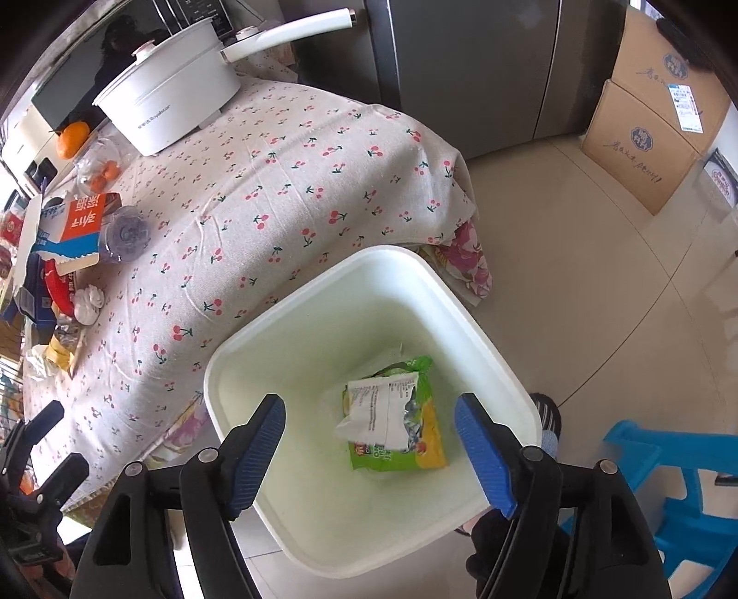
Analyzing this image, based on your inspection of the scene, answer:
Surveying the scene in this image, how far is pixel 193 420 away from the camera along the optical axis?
243 mm

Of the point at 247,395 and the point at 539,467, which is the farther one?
the point at 247,395

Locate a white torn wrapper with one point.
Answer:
(383,410)

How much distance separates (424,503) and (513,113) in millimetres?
724

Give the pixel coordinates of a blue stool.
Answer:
(693, 494)

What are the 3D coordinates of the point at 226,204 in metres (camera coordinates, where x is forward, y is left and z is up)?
(0.215, 0.129, 0.107)

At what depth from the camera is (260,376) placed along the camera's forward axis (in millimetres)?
276

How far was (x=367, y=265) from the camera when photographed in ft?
0.783

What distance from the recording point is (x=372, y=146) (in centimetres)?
20.6

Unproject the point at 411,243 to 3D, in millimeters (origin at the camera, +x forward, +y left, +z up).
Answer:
(287, -43, 85)

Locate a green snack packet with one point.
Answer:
(406,453)

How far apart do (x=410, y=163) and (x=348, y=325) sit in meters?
0.178

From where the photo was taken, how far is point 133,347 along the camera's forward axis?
185mm

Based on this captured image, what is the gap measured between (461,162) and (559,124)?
25.93 inches

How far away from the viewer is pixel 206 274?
0.190 m

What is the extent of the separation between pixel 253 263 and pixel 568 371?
0.512 meters

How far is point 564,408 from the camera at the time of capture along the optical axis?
399 mm

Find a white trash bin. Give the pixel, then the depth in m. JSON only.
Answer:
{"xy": [345, 323], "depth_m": 0.299}

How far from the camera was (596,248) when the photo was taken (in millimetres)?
479

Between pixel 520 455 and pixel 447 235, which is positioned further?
pixel 447 235

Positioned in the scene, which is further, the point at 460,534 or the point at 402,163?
the point at 460,534
